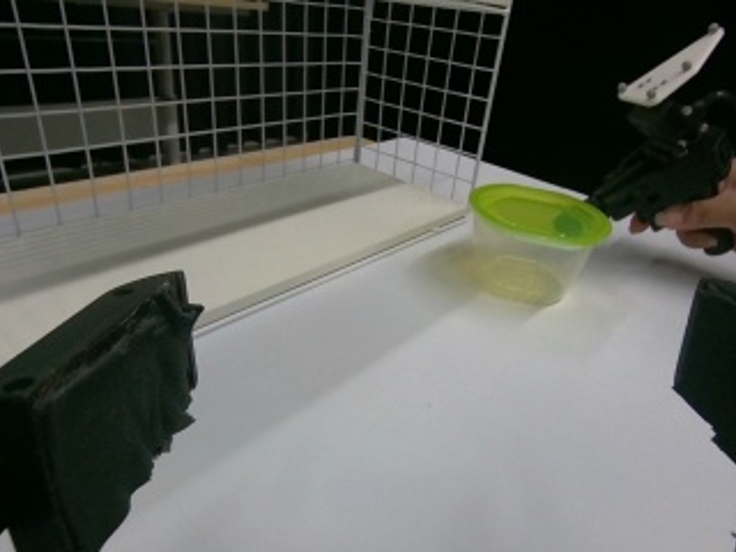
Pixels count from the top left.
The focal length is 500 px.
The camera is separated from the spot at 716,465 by 24 cm.
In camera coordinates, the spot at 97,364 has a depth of 7 cm.
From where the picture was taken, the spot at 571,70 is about 75 cm away.
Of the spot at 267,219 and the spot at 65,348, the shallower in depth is the spot at 65,348.
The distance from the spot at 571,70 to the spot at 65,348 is 84 cm.
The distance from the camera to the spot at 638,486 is 23 cm.
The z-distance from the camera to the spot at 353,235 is 41 cm.
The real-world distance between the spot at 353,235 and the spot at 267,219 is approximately 7 cm.
